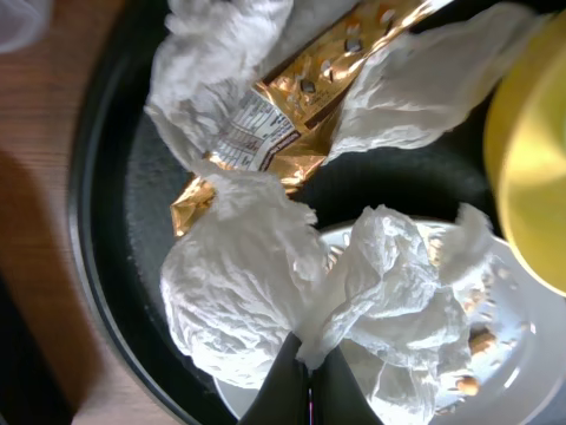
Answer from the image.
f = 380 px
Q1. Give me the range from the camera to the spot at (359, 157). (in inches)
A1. From where the picture was taken, the spot at (359, 157) is about 6.5 inches away.

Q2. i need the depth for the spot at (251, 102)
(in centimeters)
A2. The spot at (251, 102) appears at a camera distance of 13.8 centimeters.

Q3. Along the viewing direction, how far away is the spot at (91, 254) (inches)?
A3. The camera sees the spot at (91, 254) at a depth of 7.1 inches.

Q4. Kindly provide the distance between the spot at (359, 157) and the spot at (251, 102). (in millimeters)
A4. Going straight from the spot at (359, 157) to the spot at (251, 102) covers 53 millimeters.

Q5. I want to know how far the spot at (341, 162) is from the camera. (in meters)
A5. Looking through the camera, the spot at (341, 162) is about 0.166 meters away.

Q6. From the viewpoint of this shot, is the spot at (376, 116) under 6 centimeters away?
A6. no

